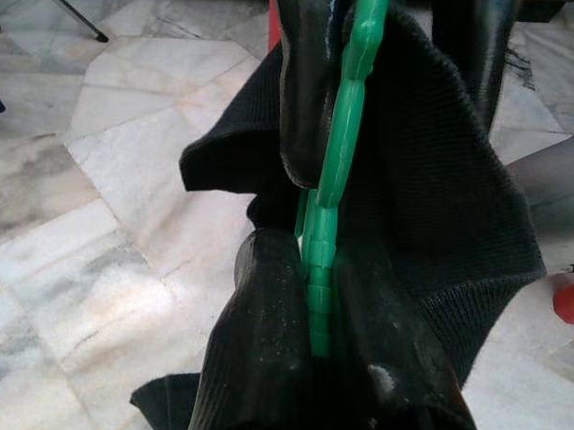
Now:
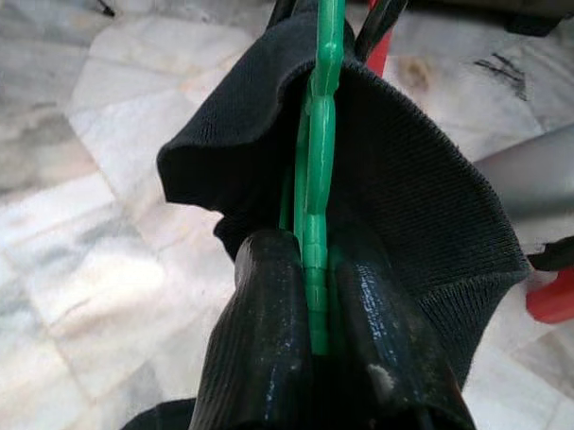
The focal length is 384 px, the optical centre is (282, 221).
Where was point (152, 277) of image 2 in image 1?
[160, 304]
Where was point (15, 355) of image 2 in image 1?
[27, 394]
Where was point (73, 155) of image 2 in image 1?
[74, 184]
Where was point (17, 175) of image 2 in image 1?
[20, 209]
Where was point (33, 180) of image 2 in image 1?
[36, 212]
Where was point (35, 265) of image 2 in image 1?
[42, 299]
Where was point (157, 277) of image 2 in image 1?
[165, 303]
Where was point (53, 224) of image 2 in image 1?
[58, 256]
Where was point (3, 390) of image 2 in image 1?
out of view
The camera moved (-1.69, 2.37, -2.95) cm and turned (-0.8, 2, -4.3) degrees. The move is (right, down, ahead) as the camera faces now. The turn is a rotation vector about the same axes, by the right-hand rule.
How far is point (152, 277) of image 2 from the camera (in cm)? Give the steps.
In image 1: (160, 304)
Lens distortion: small
Corrected for the turn = (160, 304) rotated by (0.8, -2, 4.3) degrees = (140, 289)
Disparity in x = 140 − 152 = -12 px
Pixels from centre = 140 − 282 = -142 px
Depth = (focal length × move right − pixels from centre × move ahead) ÷ disparity = (384 × (-1.69) − (-142) × (-2.95)) ÷ (-12) = (-648.96 − 418.9) ÷ (-12) = -1067.86 ÷ (-12) = 89.0 cm
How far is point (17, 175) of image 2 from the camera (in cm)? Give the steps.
In image 1: (20, 209)
Lens distortion: small
Corrected for the turn = (20, 209) rotated by (0.8, -2, 4.3) degrees = (2, 183)
Disparity in x = 2 − 17 = -15 px
Pixels from centre = 2 − 282 = -280 px
Depth = (focal length × move right − pixels from centre × move ahead) ÷ disparity = (384 × (-1.69) − (-280) × (-2.95)) ÷ (-15) = (-648.96 − 826) ÷ (-15) = -1474.96 ÷ (-15) = 98.3 cm
